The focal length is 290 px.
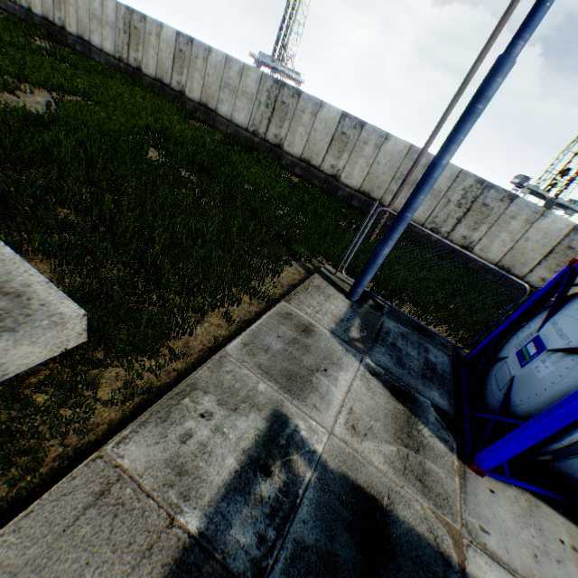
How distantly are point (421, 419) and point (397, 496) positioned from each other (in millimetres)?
1553

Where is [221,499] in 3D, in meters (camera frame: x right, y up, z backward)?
(-0.68, -2.14, -2.94)

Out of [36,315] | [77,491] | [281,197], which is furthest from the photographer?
[281,197]

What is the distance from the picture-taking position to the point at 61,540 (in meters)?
2.31

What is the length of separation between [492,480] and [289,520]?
351 centimetres

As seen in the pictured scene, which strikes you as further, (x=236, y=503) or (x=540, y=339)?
(x=540, y=339)

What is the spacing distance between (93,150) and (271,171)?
8068 millimetres

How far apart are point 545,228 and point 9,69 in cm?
2202

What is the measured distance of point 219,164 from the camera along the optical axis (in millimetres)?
11414

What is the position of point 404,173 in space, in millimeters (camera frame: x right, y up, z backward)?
(5482, 5482, -13758)

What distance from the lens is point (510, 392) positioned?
4719 millimetres

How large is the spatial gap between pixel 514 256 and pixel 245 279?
1305 centimetres

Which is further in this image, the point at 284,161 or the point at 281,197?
the point at 284,161

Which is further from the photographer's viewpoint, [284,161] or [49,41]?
[49,41]

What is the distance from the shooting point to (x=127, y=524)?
8.31ft

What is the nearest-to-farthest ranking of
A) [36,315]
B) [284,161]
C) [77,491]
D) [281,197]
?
[77,491] < [36,315] < [281,197] < [284,161]

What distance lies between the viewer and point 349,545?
305cm

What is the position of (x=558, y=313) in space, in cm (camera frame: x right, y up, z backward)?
(455, -42, -488)

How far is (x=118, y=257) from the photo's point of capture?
16.0 ft

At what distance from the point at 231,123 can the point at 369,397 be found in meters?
17.2

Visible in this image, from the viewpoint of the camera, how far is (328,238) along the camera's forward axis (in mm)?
9672

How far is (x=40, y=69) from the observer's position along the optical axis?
11914mm

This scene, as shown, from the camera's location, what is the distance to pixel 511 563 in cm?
357
